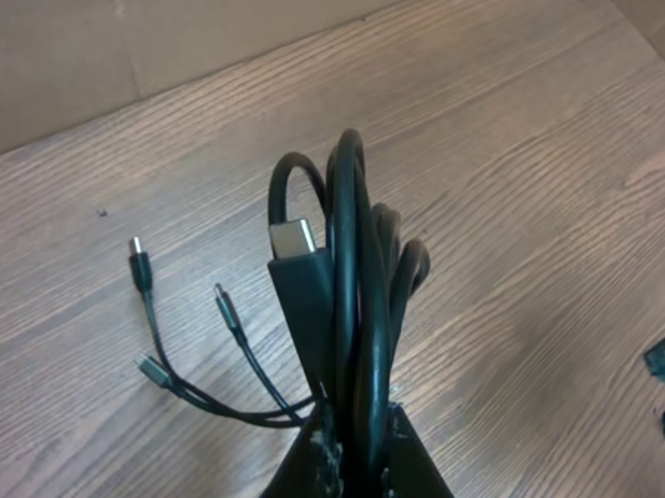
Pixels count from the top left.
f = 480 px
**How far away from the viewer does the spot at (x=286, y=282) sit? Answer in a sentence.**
Seen from the camera, the spot at (x=286, y=282) lies at a depth of 9.1 cm.

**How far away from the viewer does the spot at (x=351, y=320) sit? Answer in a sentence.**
Seen from the camera, the spot at (x=351, y=320) lies at a depth of 9.1 cm.

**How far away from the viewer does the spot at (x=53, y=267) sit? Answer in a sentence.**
Seen from the camera, the spot at (x=53, y=267) lies at a depth of 44.6 cm.

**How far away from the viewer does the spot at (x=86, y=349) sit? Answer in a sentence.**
Seen from the camera, the spot at (x=86, y=349) lies at a depth of 42.7 cm.

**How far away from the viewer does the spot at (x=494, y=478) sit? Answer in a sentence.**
Seen from the camera, the spot at (x=494, y=478) lies at a depth of 45.6 cm.

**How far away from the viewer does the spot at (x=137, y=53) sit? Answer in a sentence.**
Seen from the camera, the spot at (x=137, y=53) lies at a depth of 46.8 cm.

